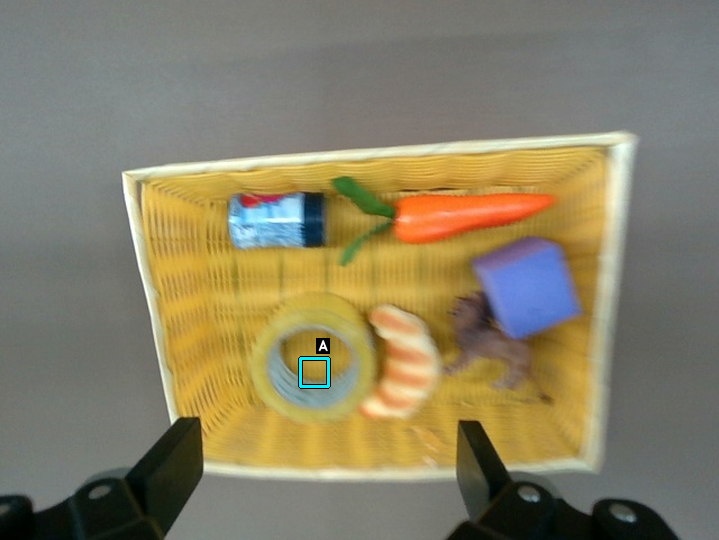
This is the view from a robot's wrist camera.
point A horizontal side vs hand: left
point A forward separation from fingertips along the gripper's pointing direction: 0.28 metres
